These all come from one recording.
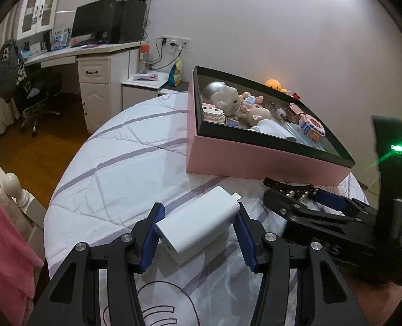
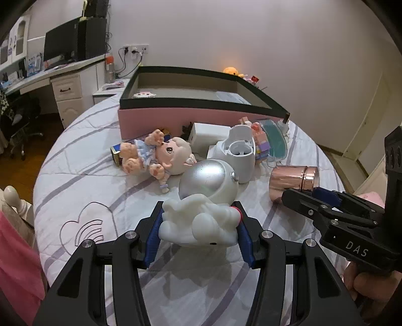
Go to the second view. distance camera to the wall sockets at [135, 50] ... 101.3 centimeters
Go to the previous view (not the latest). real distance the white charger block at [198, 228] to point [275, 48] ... 144.7 centimeters
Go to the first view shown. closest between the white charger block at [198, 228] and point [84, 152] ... the white charger block at [198, 228]
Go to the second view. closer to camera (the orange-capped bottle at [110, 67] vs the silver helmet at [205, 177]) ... the silver helmet
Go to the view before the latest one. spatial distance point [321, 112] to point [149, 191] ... 176.5 centimeters
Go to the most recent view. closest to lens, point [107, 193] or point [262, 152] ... point [107, 193]
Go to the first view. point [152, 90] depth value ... 99.9 centimeters
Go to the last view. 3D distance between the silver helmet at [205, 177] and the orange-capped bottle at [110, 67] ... 145.6 centimeters
